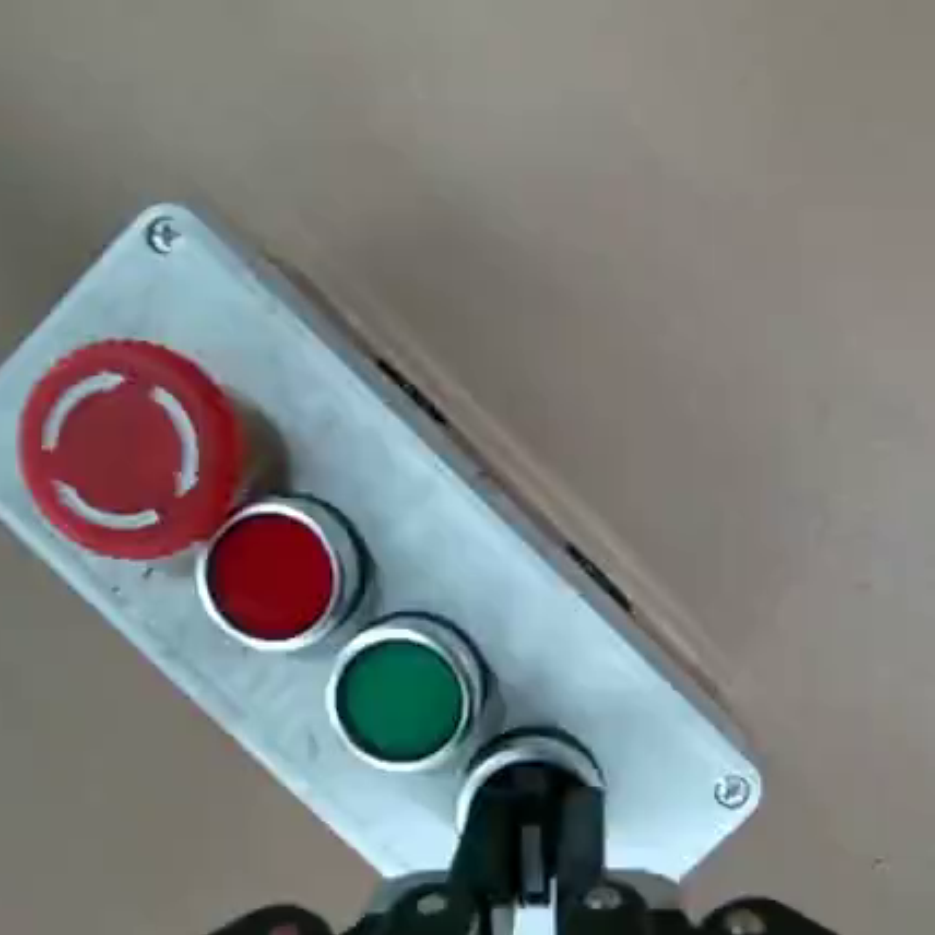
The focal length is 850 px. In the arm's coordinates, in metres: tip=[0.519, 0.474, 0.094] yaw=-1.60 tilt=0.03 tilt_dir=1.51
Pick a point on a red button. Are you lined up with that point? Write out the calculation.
Red button: at (127, 435)
Going straight down, the gripper lands at: (575, 689)
Offset right in the picture ~ -0.072 m
Offset up in the picture ~ 0.072 m
Picture right, in the arm's axes = (cos(yaw), sin(yaw)) = (cos(-1.60), sin(-1.60)) = (-0.029, -1.000)
Picture up, in the arm's axes = (-sin(yaw), cos(yaw)) = (1.000, -0.029)
Move = offset right * picture right + offset up * picture up = -0.072 * (-0.029, -1.000) + 0.072 * (1.000, -0.029) = (0.074, 0.070) m
Goal = tip + move = (0.519, 0.474) + (0.074, 0.070) = (0.593, 0.544) m
Distance to move = sqrt(0.074**2 + 0.070**2) = 0.102 m
Lined up (within 0.02 m)? 0.102 >= 0.02, so no
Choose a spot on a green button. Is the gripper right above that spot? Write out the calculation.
Green button: at (400, 700)
Going straight down, the gripper lands at: (575, 689)
Offset right in the picture ~ -0.028 m
Offset up in the picture ~ 0.022 m
Picture right, in the arm's axes = (cos(yaw), sin(yaw)) = (cos(-1.60), sin(-1.60)) = (-0.029, -1.000)
Picture up, in the arm's axes = (-sin(yaw), cos(yaw)) = (1.000, -0.029)
Move = offset right * picture right + offset up * picture up = -0.028 * (-0.029, -1.000) + 0.022 * (1.000, -0.029) = (0.023, 0.027) m
Goal = tip + move = (0.519, 0.474) + (0.023, 0.027) = (0.542, 0.501) m
Distance to move = sqrt(0.023**2 + 0.027**2) = 0.035 m
Lined up (within 0.02 m)? 0.035 >= 0.02, so no
